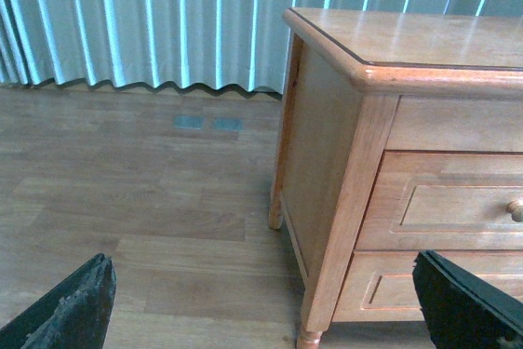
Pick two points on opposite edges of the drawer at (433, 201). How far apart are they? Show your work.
Real span ≈ 18.5 cm
Edges: (370, 201), (512, 201)
Span in pixels = 512 − 370 = 142 px
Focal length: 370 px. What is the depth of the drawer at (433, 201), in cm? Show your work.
Distance from the camera = focal length × real span / span in pixels = 370 × 18.5 / 142 = 48.2 cm
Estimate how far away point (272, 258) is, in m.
0.90
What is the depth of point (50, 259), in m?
0.88
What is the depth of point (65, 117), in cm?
165.2
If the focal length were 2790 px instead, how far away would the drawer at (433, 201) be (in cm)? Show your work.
Distance from the camera = focal length × real span / span in pixels = 2790 × 18.5 / 142 = 363.5 cm
